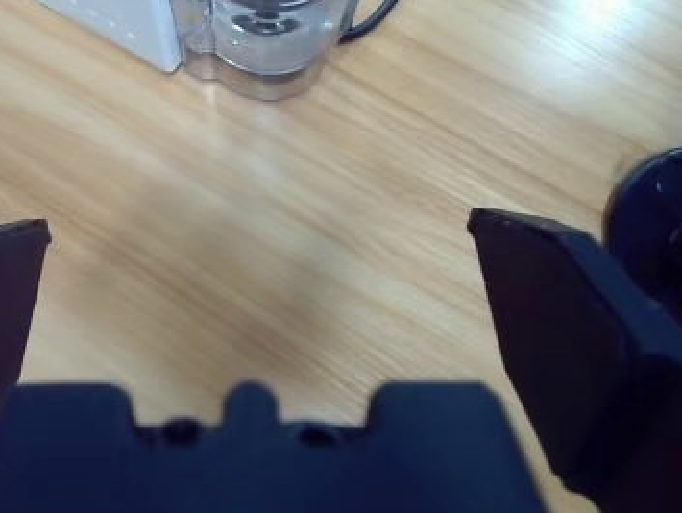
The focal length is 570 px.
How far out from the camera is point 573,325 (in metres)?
0.094

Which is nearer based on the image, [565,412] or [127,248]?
[565,412]

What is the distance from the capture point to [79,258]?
0.265m

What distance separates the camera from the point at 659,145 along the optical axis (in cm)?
33.0

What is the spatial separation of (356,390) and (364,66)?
17.2 cm

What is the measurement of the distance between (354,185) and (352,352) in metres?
0.085

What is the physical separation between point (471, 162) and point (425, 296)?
7.7 cm

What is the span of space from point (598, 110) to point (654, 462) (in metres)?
0.285

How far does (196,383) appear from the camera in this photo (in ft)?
0.855

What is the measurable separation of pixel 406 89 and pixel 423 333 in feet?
0.429

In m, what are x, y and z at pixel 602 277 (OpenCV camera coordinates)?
(0.038, 0.003, 0.092)

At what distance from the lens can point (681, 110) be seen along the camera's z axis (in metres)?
0.338

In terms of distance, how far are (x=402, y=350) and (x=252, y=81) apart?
15.2 cm

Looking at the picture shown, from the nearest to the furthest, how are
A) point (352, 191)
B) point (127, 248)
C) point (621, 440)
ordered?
point (621, 440) → point (127, 248) → point (352, 191)

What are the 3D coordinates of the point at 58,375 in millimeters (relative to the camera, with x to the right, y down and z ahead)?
(-131, 56, 250)

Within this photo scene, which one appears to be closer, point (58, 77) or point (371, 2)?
point (58, 77)

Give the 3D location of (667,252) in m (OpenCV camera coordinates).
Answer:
(0.156, -0.002, 0.304)

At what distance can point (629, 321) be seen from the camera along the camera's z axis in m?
0.084

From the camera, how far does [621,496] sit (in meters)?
0.089

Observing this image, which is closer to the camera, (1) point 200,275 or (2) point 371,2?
(1) point 200,275

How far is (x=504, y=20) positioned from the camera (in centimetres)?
33.5

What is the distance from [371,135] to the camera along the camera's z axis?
1.004 feet

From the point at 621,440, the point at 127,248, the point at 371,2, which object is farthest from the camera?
the point at 371,2
